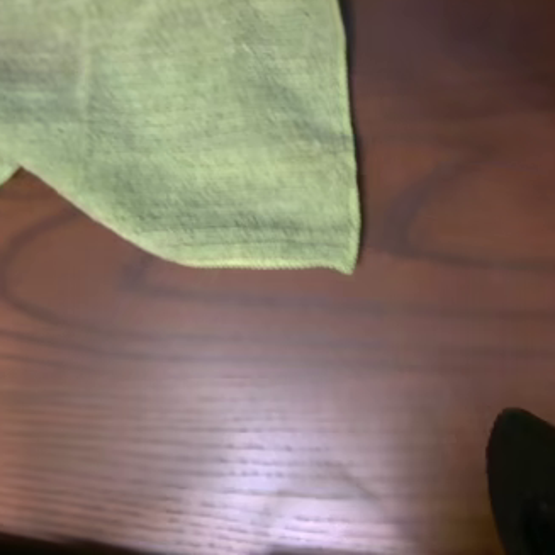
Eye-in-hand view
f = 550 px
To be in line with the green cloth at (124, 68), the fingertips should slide 0.053 m left.
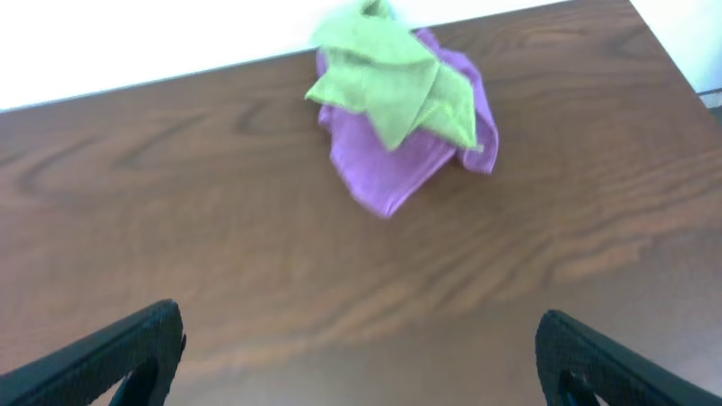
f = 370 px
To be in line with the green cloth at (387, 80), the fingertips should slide 0.028 m right.
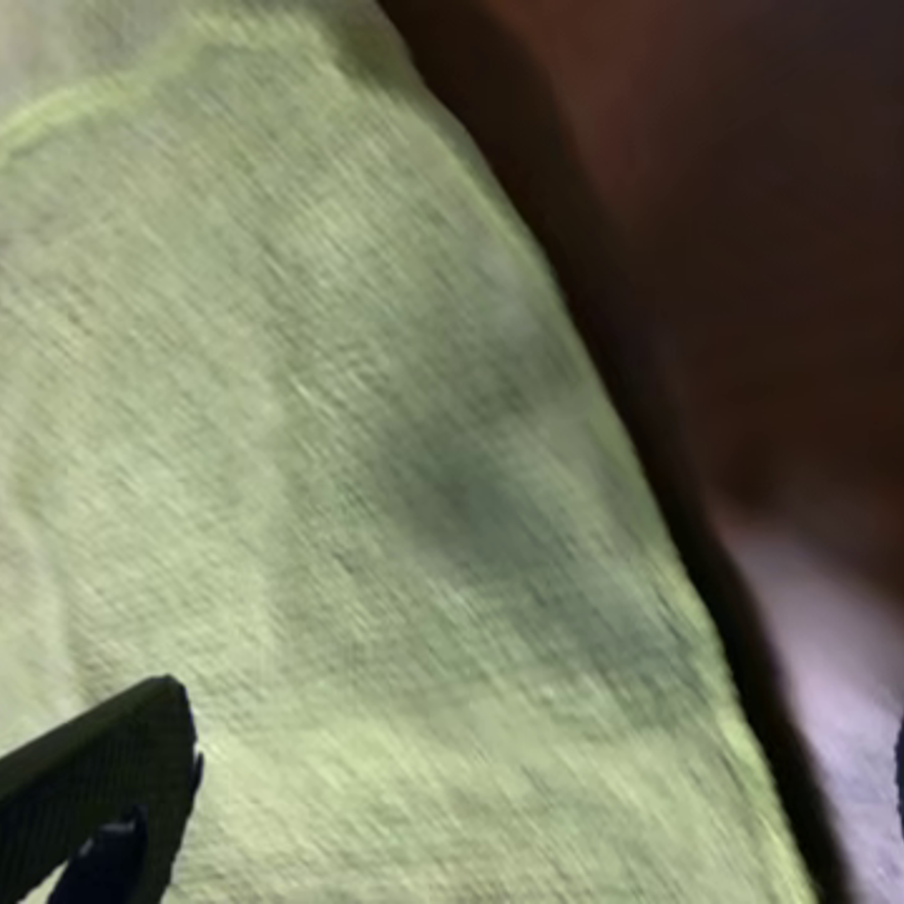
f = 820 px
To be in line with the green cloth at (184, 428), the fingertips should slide 0.065 m left.
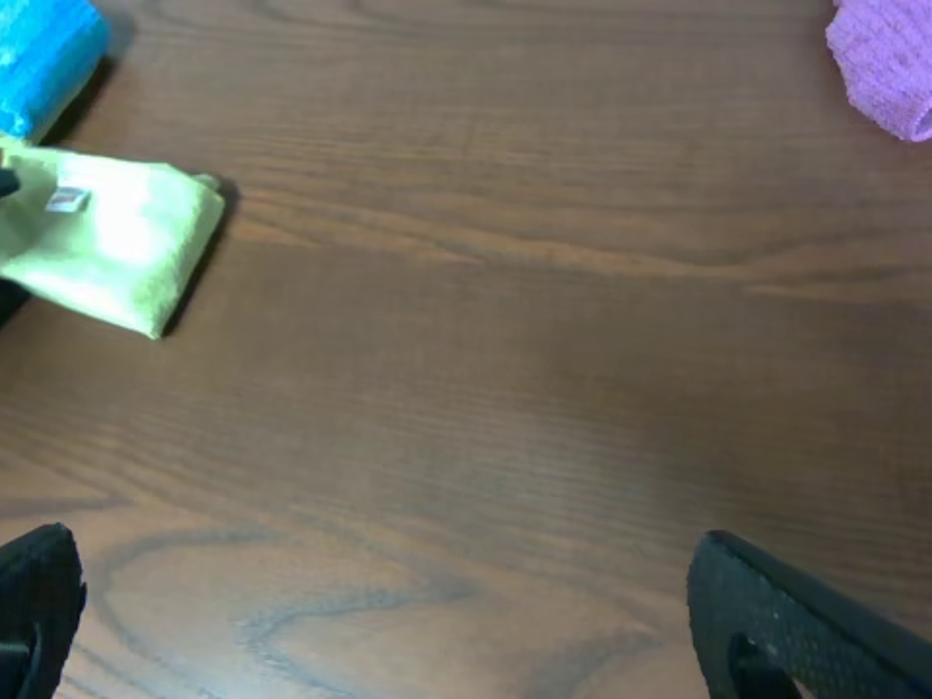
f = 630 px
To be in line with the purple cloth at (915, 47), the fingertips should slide 0.295 m right.
